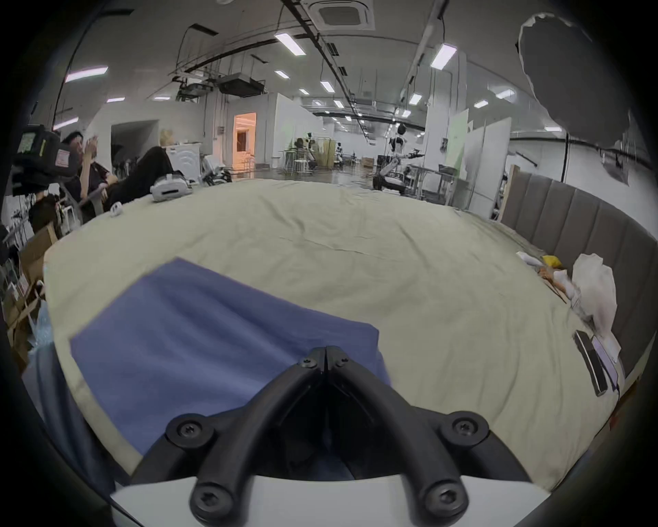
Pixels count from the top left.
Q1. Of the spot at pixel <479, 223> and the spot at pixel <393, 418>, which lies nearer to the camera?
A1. The spot at pixel <393, 418>.

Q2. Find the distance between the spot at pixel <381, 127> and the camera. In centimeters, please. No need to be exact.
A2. 558 centimeters.

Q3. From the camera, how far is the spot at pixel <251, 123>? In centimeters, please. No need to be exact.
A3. 545 centimeters.

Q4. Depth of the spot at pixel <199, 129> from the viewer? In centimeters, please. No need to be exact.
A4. 492 centimeters.

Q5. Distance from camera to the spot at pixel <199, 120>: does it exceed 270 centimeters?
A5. Yes.

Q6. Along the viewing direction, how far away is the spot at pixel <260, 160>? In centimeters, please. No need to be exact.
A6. 605 centimeters.

